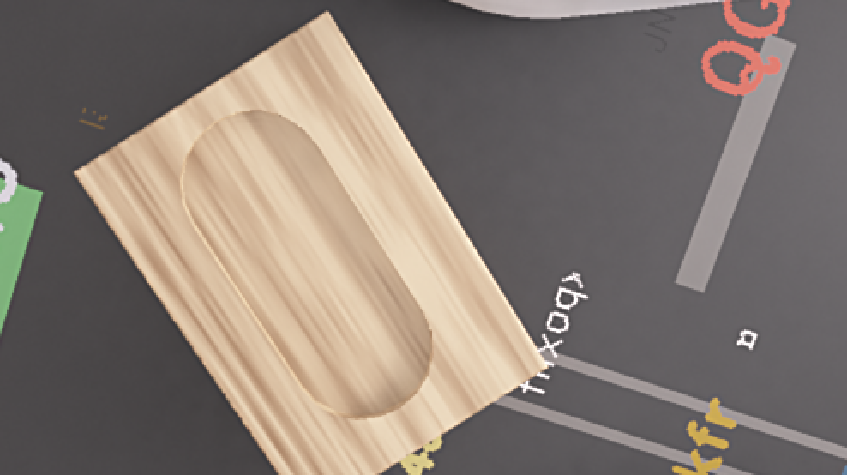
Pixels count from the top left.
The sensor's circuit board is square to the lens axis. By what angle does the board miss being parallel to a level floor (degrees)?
7
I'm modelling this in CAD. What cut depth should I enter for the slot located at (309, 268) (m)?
0.004
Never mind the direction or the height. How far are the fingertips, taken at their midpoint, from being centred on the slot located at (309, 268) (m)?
0.015
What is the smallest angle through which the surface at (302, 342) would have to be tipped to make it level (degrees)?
0
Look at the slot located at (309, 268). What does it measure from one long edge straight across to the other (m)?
0.031
